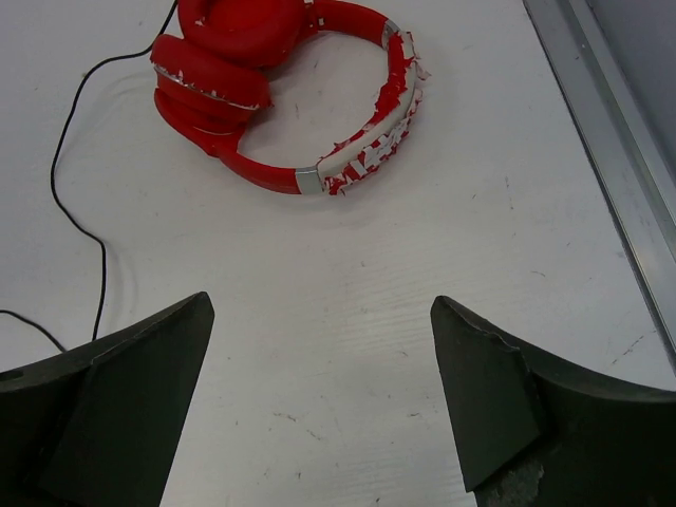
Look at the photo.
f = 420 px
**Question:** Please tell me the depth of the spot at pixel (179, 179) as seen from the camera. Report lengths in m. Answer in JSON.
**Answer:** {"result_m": 0.342}

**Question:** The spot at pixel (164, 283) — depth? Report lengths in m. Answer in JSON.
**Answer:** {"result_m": 0.321}

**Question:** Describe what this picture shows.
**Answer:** A pair of red headphones with a peeling headband lies on a scuffed white surface beside a thin black cord, with two dark gripper fingers in the foreground.

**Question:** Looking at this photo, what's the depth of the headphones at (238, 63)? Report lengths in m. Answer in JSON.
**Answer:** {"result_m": 0.296}

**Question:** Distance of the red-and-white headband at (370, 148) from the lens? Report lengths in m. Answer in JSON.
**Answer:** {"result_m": 0.267}

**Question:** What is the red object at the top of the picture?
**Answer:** A pair of headphones

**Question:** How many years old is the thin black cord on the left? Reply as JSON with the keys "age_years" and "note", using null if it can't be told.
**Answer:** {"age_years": null, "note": "The cord's age can't be told from the photo."}

